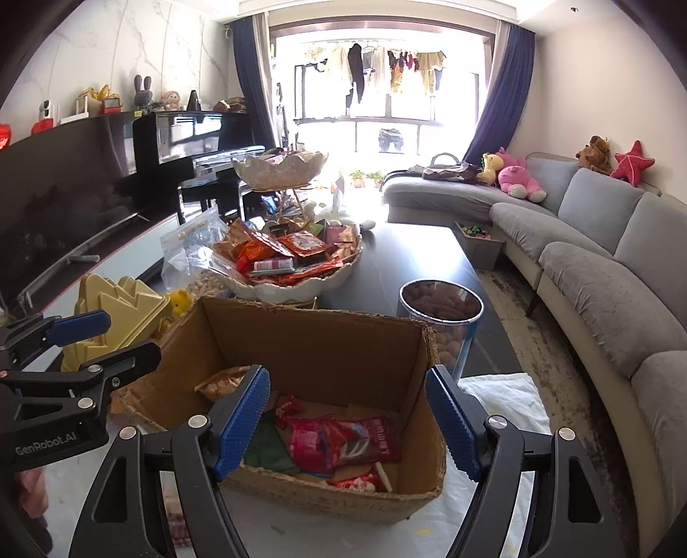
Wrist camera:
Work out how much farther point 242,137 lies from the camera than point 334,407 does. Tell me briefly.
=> Measured from the camera, point 242,137 sits behind point 334,407 by 1861 mm.
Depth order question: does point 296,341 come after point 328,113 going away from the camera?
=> No.
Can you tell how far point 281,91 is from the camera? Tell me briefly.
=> The z-distance from the camera to point 281,91 is 2861 mm.
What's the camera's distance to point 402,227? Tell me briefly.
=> Point 402,227 lies at roughly 892 mm from the camera.
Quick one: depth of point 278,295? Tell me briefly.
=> Along the camera's viewing axis, point 278,295 is 369 mm out.
